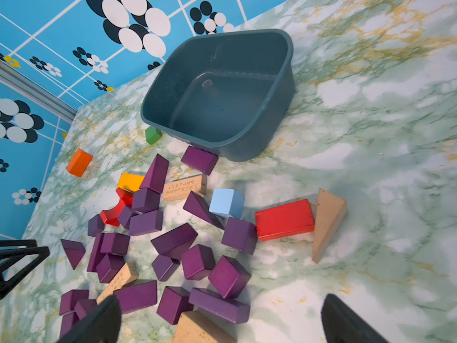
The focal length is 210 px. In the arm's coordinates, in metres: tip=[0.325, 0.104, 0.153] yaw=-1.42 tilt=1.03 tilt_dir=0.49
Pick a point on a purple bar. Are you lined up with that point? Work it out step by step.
Purple bar: at (231, 310)
Where the gripper would land if it went straight down: (288, 306)
Gap right in the image ≈ -0.047 m
Gap up in the image ≈ -0.004 m
Image right, in the arm's axes = (cos(yaw), sin(yaw)) = (cos(-1.42), sin(-1.42)) = (0.150, -0.989)
Image up, in the arm's axes = (-sin(yaw), cos(yaw)) = (0.989, 0.150)
Move = gap right · image right + gap up · image up = -0.047 · (0.150, -0.989) + (-0.004) · (0.989, 0.150) = (-0.011, 0.046) m
New position = tip + move = (0.325, 0.104) + (-0.011, 0.046) = (0.314, 0.150) m
Distance to move = √((-0.011)² + 0.046²) = 0.047 m
Lined up (within 0.02 m)? 0.047 ≥ 0.02, so no
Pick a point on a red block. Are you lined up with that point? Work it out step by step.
Red block: at (284, 220)
Where the gripper would land if it went straight down: (288, 306)
Gap right in the image ≈ 0.011 m
Gap up in the image ≈ 0.076 m
Image right, in the arm's axes = (cos(yaw), sin(yaw)) = (cos(-1.42), sin(-1.42)) = (0.150, -0.989)
Image up, in the arm's axes = (-sin(yaw), cos(yaw)) = (0.989, 0.150)
Move = gap right · image right + gap up · image up = 0.011 · (0.150, -0.989) + 0.076 · (0.989, 0.150) = (0.077, 0.001) m
New position = tip + move = (0.325, 0.104) + (0.077, 0.001) = (0.402, 0.105) m
Distance to move = √(0.077² + 0.001²) = 0.077 m
Lined up (within 0.02 m)? 0.077 ≥ 0.02, so no
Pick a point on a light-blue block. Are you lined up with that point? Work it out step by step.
Light-blue block: at (227, 199)
Where the gripper would land if it went straight down: (288, 306)
Gap right in the image ≈ -0.050 m
Gap up in the image ≈ 0.106 m
Image right, in the arm's axes = (cos(yaw), sin(yaw)) = (cos(-1.42), sin(-1.42)) = (0.150, -0.989)
Image up, in the arm's axes = (-sin(yaw), cos(yaw)) = (0.989, 0.150)
Move = gap right · image right + gap up · image up = -0.050 · (0.150, -0.989) + 0.106 · (0.989, 0.150) = (0.097, 0.065) m
New position = tip + move = (0.325, 0.104) + (0.097, 0.065) = (0.422, 0.169) m
Distance to move = √(0.097² + 0.065²) = 0.117 m
Lined up (within 0.02 m)? 0.117 ≥ 0.02, so no
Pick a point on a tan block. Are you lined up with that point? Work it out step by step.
Tan block: at (202, 340)
Where the gripper would land if it went straight down: (288, 306)
Gap right in the image ≈ -0.081 m
Gap up in the image ≈ -0.029 m
Image right, in the arm's axes = (cos(yaw), sin(yaw)) = (cos(-1.42), sin(-1.42)) = (0.150, -0.989)
Image up, in the arm's axes = (-sin(yaw), cos(yaw)) = (0.989, 0.150)
Move = gap right · image right + gap up · image up = -0.081 · (0.150, -0.989) + (-0.029) · (0.989, 0.150) = (-0.041, 0.076) m
New position = tip + move = (0.325, 0.104) + (-0.041, 0.076) = (0.284, 0.180) m
Distance to move = √((-0.041)² + 0.076²) = 0.086 m
Lined up (within 0.02 m)? 0.086 ≥ 0.02, so no
